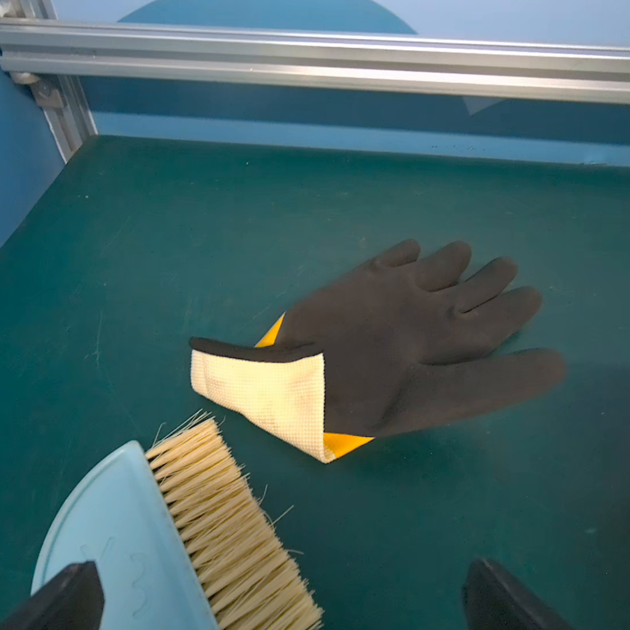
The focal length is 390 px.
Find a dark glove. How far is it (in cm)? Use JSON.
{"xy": [371, 361], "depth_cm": 20.8}
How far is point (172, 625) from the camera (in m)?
0.153
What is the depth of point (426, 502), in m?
0.184
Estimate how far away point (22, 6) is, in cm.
33.2
